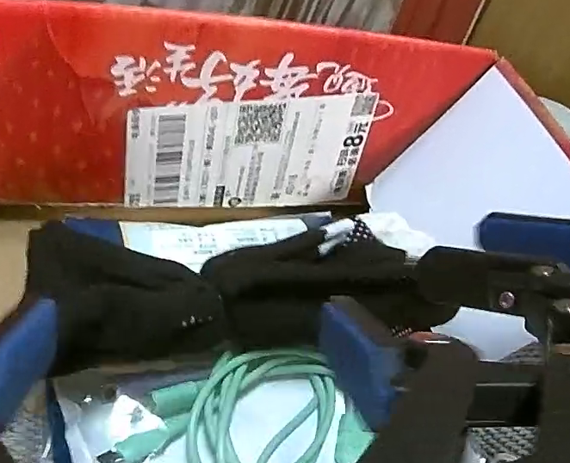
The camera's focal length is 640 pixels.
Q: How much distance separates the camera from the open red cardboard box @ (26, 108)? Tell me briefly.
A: 0.259 m from the camera.
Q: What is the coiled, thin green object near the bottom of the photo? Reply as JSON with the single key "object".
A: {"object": "cable or cord"}
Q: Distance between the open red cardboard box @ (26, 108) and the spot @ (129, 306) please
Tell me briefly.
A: approx 0.108 m
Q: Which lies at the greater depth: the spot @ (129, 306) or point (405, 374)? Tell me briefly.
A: the spot @ (129, 306)
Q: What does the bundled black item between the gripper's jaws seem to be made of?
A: Soft fabric
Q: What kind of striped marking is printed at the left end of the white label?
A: A barcode
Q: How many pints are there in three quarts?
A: Six pints
